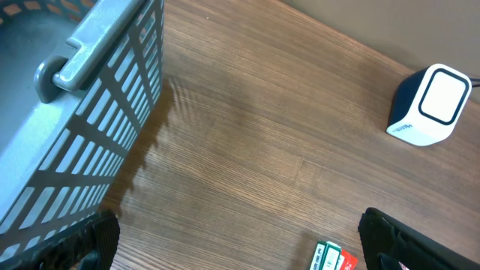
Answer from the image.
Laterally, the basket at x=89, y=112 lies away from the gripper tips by 9.1 cm to the left.
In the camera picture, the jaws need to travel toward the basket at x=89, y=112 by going up.
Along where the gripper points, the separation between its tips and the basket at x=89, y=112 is 6.8 cm.
